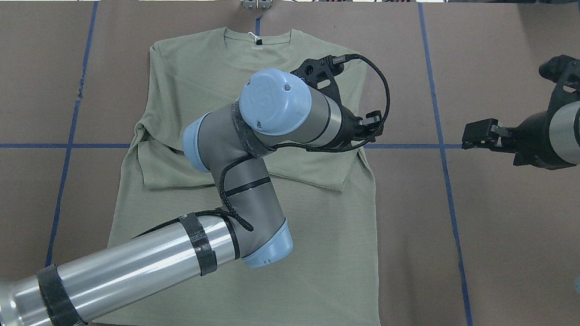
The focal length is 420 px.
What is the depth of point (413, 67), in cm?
97.9
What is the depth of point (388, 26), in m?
1.022
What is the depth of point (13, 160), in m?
0.885
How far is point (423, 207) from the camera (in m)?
0.855
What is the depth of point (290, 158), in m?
0.880
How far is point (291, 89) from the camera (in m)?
0.473
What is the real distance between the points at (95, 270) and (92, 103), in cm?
57.3
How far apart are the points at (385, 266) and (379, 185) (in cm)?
16.9
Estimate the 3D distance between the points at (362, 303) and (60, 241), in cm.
59.7
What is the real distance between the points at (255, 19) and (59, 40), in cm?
46.8
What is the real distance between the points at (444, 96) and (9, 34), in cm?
102.8
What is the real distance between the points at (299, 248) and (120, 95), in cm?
52.8
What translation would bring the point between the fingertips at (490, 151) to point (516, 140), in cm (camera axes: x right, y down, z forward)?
-2.8, -0.2, -11.9
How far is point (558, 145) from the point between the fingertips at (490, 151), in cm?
18.7
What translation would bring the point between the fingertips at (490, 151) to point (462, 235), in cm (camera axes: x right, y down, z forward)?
2.4, 15.1, 15.0
